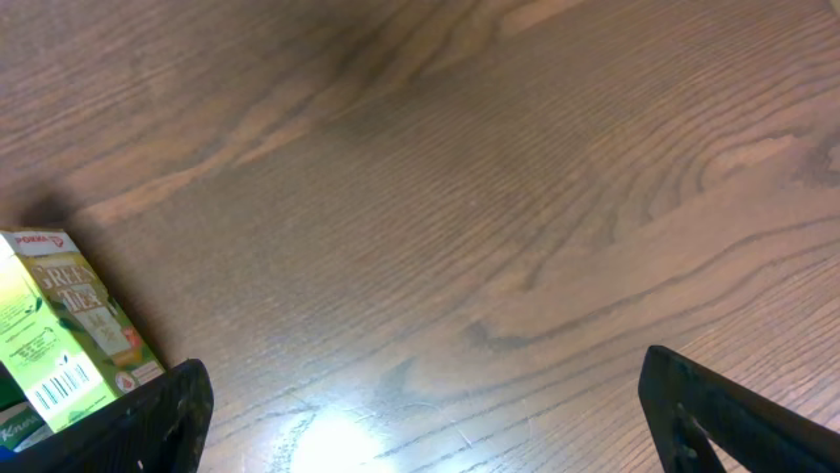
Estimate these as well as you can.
Compared with the fingertips, the juice box located at [76, 356] sits off to the side by 0.190 meters to the left.
Ignoring sideways offset, the juice box located at [76, 356] is ahead of the fingertips along the approach axis by 0.113 meters.
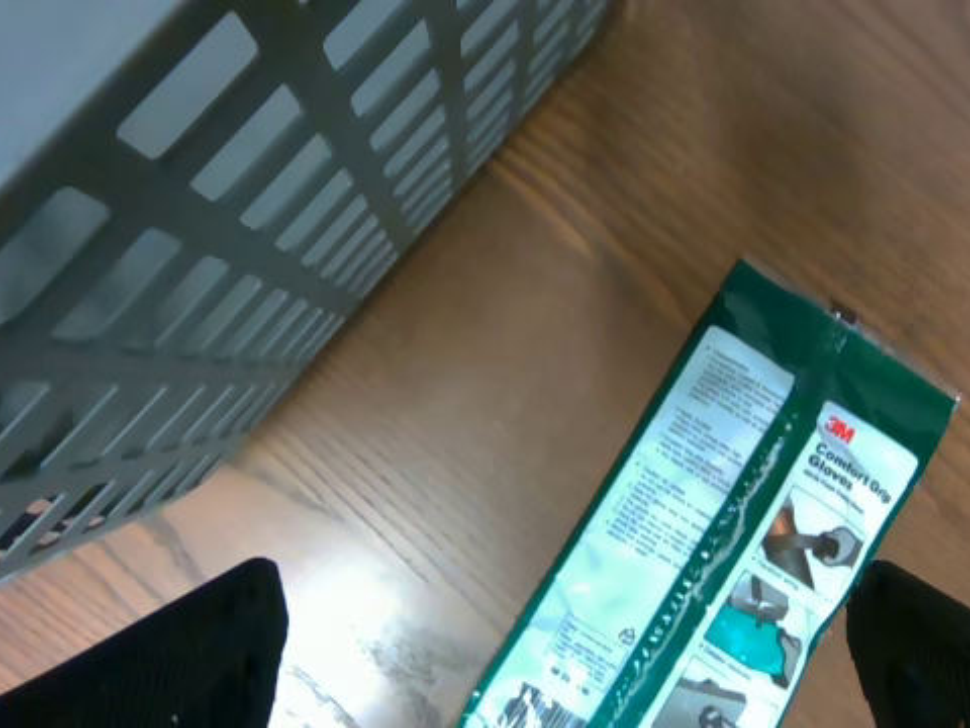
Compared with the fingertips, the grey basket located at [156, 253] sits off to the side by 0.078 meters to the left.
Ignoring sideways offset, the grey basket located at [156, 253] is ahead of the fingertips along the approach axis by 0.051 meters.
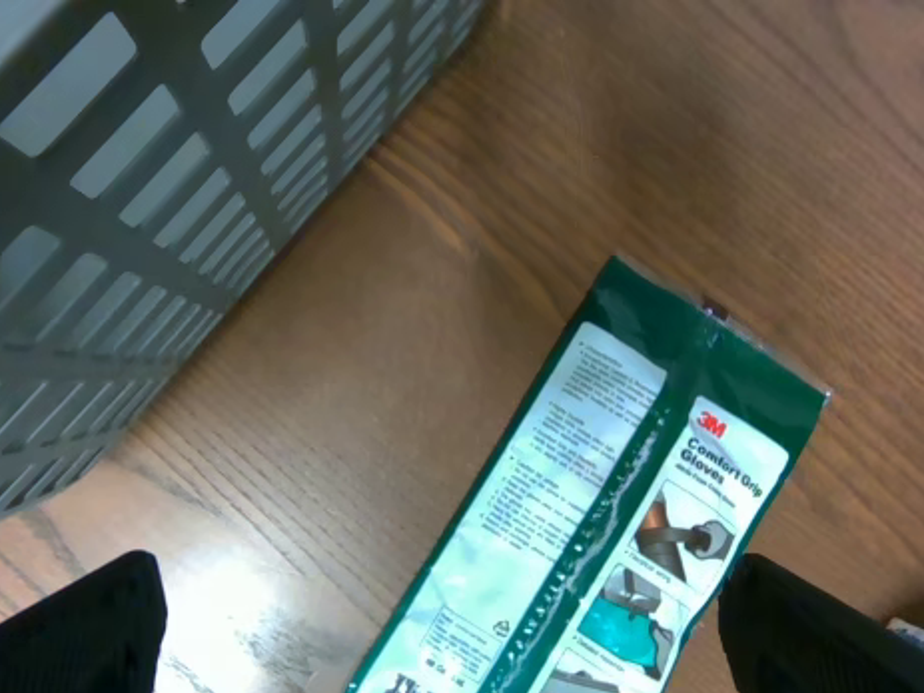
Compared with the fingertips, the grey basket located at [18, 282] sits off to the side by 0.083 meters to the left.
Ignoring sideways offset, the grey basket located at [18, 282] is ahead of the fingertips along the approach axis by 0.051 meters.
